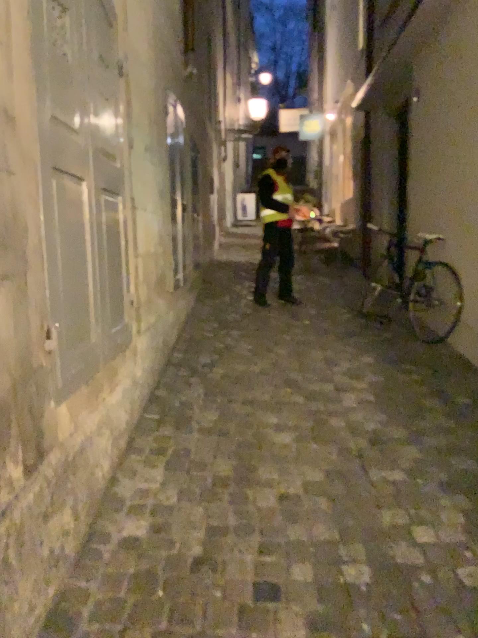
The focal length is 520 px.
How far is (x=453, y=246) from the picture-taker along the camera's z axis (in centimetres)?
412

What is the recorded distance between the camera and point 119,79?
262 centimetres

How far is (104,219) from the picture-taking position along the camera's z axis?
2.38 meters

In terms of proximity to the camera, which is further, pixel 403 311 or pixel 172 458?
pixel 403 311

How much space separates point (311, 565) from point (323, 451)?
2.72 ft

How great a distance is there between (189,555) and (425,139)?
392cm

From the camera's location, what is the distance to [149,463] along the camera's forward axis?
2424 mm

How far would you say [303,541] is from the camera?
1.93 meters

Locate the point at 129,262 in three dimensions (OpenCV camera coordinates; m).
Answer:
(-0.61, -0.28, 2.93)

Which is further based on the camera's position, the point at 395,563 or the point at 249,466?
the point at 249,466

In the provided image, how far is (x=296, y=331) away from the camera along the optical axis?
4715 millimetres

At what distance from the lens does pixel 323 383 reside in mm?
3498

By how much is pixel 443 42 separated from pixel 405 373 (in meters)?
2.57

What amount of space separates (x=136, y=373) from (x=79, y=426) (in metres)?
1.00

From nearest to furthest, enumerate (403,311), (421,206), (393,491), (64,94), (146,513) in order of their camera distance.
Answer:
(64,94)
(146,513)
(393,491)
(421,206)
(403,311)

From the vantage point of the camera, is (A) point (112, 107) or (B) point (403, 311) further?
(B) point (403, 311)

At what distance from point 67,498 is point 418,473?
4.99 feet

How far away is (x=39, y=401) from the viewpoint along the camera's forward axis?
5.17ft

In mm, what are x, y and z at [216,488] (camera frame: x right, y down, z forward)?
(-91, 754, 2244)

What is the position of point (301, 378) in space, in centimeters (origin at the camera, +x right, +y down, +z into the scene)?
(43, 46, 360)

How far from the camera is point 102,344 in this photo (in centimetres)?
235

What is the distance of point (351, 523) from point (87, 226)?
1562mm

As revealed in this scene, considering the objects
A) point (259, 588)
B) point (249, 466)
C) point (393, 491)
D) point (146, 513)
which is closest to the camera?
point (259, 588)
